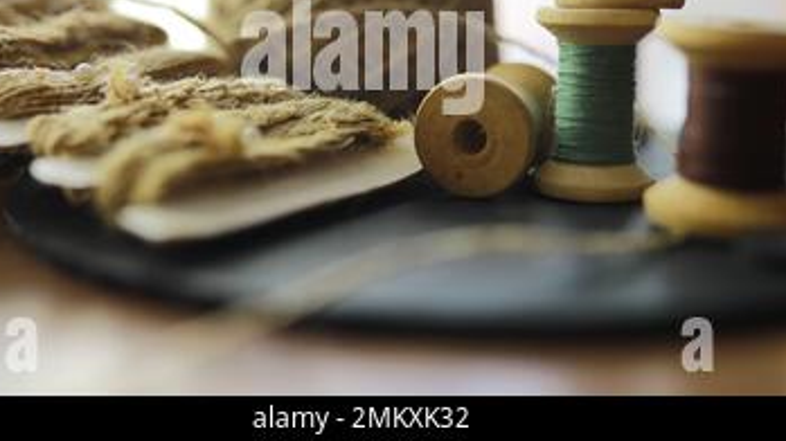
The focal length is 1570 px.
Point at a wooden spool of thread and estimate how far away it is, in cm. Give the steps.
Pixel: (735, 131)
Endpoints: (721, 235), (751, 23)
Apparent size = sqrt((751 - 721)**2 + (235 - 23)**2) = 214 px
True size ~ 4.4 cm
Depth = focal length * true size / apparent size = 1570 * 4.4 / 214 = 32.3 cm
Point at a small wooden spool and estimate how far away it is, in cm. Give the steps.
Pixel: (724, 201)
Endpoints: (719, 235), (748, 23)
Apparent size = sqrt((748 - 719)**2 + (235 - 23)**2) = 214 px
True size ~ 4.4 cm
Depth = focal length * true size / apparent size = 1570 * 4.4 / 214 = 32.3 cm
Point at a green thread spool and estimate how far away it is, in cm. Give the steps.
Pixel: (595, 104)
Endpoints: (591, 201), (600, 10)
Apparent size = sqrt((600 - 591)**2 + (201 - 10)**2) = 191 px
True size ~ 4.6 cm
Depth = focal length * true size / apparent size = 1570 * 4.6 / 191 = 37.8 cm
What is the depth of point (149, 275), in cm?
30.8
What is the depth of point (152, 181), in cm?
31.3
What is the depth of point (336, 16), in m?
0.46
